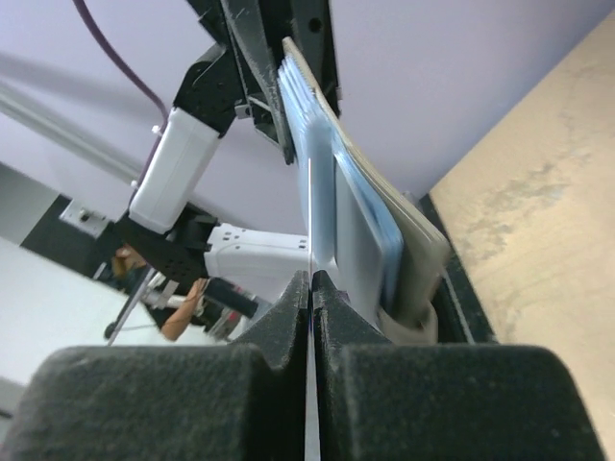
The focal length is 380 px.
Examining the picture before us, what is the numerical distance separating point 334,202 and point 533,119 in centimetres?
54.4

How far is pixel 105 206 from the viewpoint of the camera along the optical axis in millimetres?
1057

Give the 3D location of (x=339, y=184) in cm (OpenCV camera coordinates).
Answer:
(1.1, -2.2, 16.4)

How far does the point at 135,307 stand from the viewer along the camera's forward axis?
122.0cm

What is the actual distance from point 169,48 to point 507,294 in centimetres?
63.6

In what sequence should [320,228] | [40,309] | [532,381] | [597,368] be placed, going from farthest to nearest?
1. [40,309]
2. [597,368]
3. [320,228]
4. [532,381]

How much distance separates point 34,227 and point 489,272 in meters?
1.216

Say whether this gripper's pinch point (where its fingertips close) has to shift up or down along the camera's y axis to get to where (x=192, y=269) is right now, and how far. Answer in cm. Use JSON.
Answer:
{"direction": "down", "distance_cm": 2.9}

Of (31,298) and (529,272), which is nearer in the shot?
(529,272)

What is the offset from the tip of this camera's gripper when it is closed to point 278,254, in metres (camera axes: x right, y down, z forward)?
(-0.046, 0.008, 0.349)

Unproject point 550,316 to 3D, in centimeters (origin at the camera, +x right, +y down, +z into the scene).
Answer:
(25.0, 8.5, 39.4)

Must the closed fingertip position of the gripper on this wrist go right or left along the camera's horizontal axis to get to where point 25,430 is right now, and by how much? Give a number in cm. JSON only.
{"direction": "left", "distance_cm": 2.2}

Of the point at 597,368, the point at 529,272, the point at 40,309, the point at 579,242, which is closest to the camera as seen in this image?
the point at 597,368

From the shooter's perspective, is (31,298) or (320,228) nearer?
(320,228)

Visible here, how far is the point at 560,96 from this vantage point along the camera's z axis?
55.2cm

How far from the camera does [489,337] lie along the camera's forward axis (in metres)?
0.446

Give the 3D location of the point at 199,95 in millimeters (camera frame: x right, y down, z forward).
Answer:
(-106, -129, 346)

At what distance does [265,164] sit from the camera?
74.8 centimetres

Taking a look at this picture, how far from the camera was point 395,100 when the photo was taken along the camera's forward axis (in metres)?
0.662

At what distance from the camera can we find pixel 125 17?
23.55 inches

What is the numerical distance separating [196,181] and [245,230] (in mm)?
116

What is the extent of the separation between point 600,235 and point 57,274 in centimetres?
322.8

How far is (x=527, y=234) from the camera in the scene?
476mm

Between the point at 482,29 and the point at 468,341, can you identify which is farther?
the point at 482,29

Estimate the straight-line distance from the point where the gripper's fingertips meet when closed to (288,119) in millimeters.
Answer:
97

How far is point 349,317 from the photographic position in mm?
94

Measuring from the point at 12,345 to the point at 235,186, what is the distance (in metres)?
2.466
